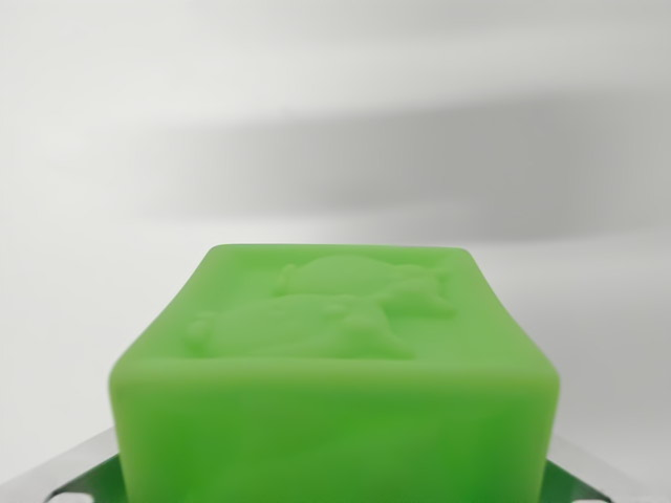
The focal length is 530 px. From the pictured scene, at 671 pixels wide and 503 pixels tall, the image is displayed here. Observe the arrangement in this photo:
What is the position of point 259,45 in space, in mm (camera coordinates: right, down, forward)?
(-36, -89, 230)

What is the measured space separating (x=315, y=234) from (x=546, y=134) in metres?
0.12

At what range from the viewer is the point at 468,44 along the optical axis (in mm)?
229

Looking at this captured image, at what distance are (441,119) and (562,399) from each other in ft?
0.53

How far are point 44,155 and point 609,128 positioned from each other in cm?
25.6

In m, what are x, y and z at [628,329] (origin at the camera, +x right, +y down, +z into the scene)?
(0.143, 0.038, 0.269)

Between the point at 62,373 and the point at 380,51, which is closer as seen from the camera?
the point at 380,51

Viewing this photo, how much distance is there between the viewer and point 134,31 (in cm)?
22.9

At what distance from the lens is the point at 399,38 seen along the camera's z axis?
0.749 feet

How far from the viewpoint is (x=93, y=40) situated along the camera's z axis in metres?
0.23

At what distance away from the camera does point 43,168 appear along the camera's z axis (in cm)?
24.6

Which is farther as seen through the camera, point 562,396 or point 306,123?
point 562,396

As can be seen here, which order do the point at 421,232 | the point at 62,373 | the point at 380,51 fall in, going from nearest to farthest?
the point at 380,51, the point at 421,232, the point at 62,373

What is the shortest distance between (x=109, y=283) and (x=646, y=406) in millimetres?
283

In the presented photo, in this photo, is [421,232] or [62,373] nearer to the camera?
[421,232]

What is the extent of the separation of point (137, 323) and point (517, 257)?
192mm

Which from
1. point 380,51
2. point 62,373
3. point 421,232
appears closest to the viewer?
point 380,51

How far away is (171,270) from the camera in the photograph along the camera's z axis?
26.1 centimetres

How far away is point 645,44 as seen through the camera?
22.8cm

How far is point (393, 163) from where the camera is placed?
0.802ft

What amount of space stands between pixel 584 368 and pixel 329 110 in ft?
0.60

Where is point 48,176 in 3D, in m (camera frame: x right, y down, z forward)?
(-0.136, -0.036, 0.247)

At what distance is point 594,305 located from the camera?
0.869ft
